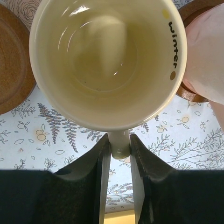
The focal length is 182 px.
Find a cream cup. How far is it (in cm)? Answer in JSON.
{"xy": [107, 61], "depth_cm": 14.6}
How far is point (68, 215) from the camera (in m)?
0.05
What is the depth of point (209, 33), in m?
0.13
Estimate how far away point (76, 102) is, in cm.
11.4
